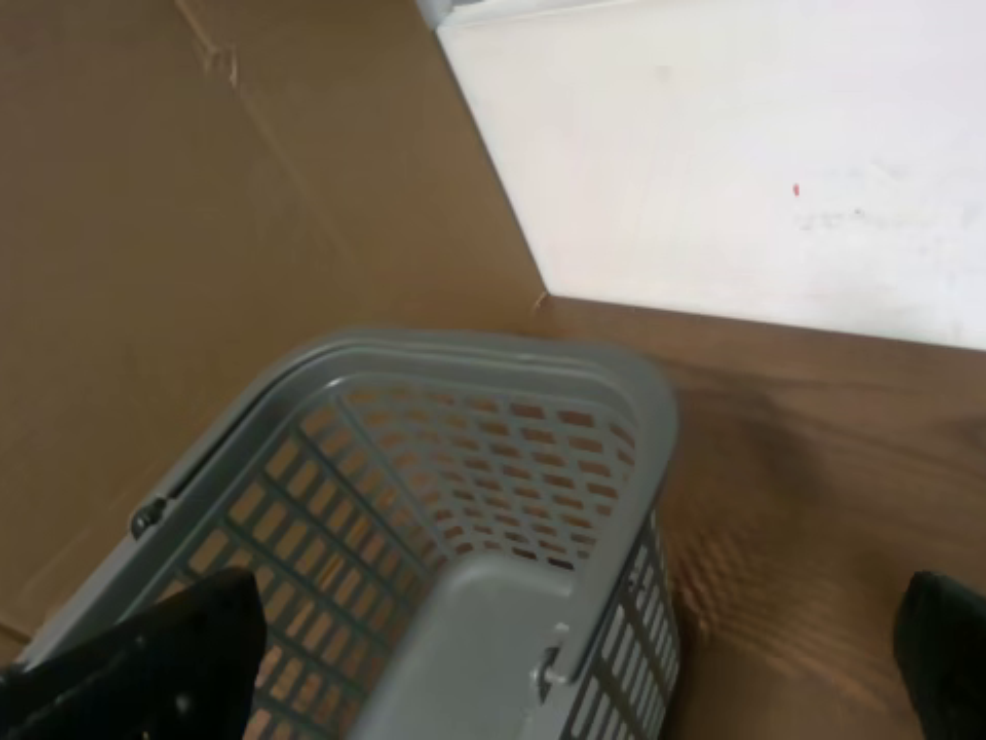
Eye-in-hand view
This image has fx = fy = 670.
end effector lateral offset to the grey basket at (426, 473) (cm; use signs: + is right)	-11.5
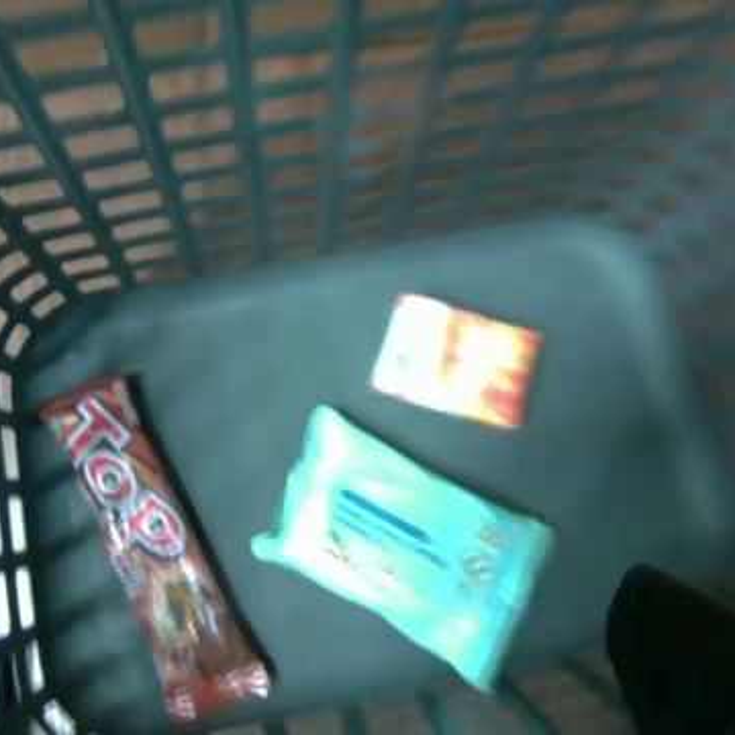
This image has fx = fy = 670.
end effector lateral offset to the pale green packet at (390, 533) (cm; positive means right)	5.0
